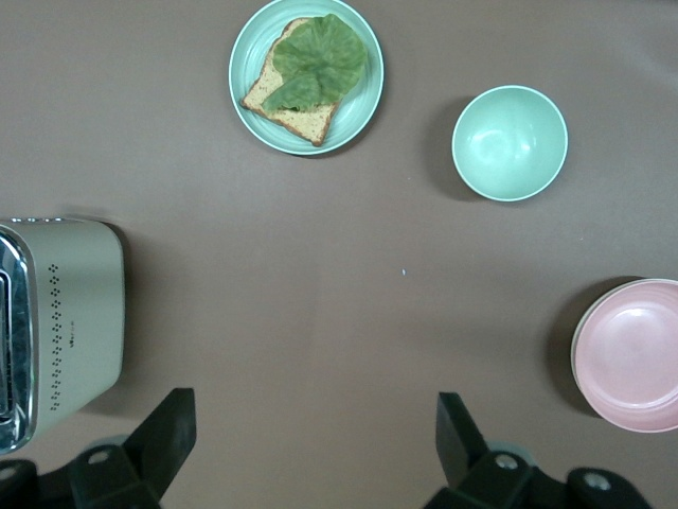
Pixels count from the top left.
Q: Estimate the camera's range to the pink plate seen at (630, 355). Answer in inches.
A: The pink plate seen at (630, 355) sits about 20.9 in away.
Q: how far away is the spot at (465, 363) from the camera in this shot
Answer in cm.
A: Estimated at 56.6 cm.
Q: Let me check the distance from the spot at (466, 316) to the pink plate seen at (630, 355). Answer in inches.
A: approx 8.5 in
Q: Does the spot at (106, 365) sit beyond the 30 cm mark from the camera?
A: yes
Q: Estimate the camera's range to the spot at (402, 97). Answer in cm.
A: Somewhere near 53.3 cm.
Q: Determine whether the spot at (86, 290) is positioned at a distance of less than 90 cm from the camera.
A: yes
